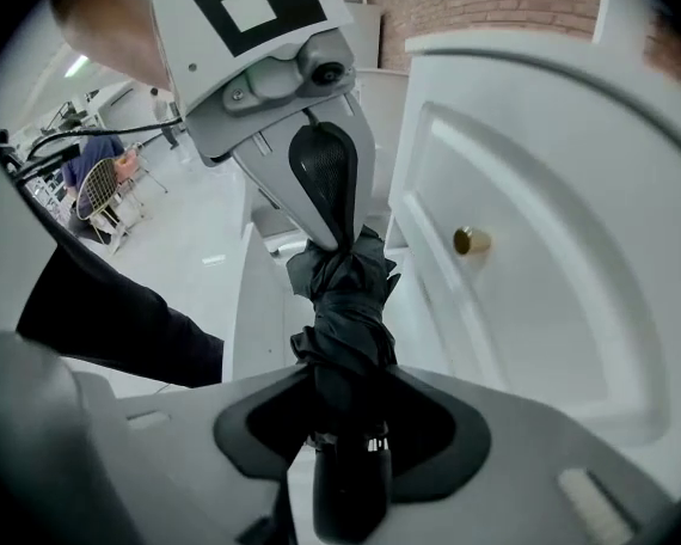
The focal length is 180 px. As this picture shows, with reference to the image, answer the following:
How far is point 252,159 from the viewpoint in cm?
9.0

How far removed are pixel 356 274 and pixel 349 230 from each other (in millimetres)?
39

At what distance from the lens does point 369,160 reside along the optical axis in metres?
0.125

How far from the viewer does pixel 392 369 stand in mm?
90

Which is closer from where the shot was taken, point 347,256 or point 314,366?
point 314,366

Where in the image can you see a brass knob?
(471, 242)

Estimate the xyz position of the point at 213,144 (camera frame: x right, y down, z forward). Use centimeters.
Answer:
(-7.0, -6.9, 7.6)

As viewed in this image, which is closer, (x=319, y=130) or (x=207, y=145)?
(x=207, y=145)

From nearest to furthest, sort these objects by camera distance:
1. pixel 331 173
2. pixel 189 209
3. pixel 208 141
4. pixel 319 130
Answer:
pixel 208 141, pixel 319 130, pixel 331 173, pixel 189 209

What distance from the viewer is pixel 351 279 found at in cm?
12.4

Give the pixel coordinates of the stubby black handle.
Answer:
[348,495]

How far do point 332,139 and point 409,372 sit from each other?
15.4cm

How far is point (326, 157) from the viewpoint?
117mm

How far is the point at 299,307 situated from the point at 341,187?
307 mm

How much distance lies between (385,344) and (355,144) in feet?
0.449

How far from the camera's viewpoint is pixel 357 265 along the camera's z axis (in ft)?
0.421

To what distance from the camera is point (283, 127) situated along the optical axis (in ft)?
0.292

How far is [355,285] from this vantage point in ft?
0.405

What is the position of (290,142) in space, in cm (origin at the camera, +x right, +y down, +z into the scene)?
(-3.1, -7.8, 9.5)
